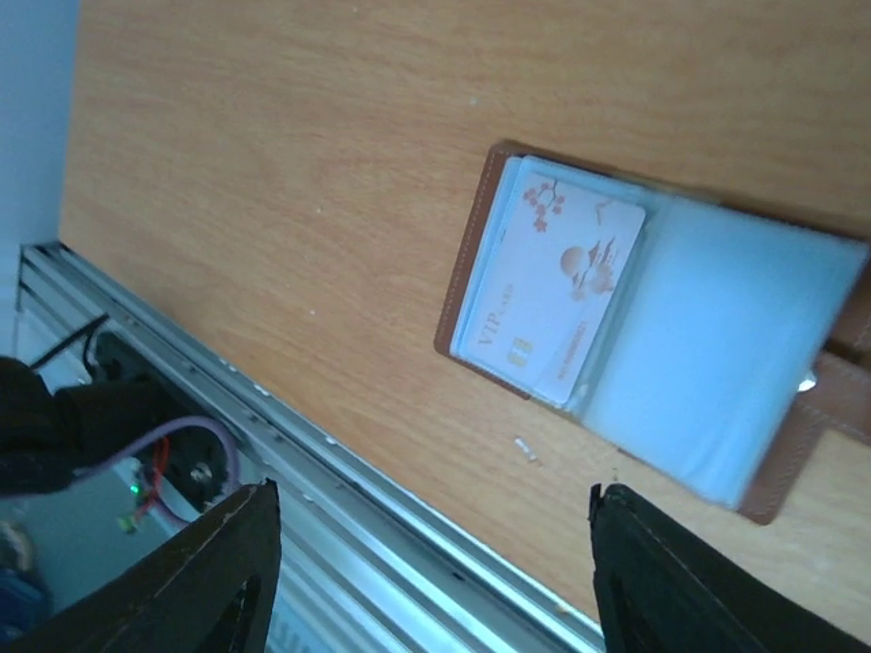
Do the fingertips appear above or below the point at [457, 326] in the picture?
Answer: Below.
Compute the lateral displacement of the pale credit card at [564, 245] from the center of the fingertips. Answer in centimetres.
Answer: Right by 5.2 cm.
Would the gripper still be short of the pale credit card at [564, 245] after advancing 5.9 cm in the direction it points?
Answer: Yes.
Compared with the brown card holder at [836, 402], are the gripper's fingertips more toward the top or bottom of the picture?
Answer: Bottom.
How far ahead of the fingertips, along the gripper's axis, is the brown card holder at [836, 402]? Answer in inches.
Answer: ~2.8 in.
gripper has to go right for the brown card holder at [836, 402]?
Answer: Yes.
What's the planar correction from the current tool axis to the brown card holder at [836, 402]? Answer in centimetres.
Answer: Right by 12.7 cm, then down by 2.4 cm.
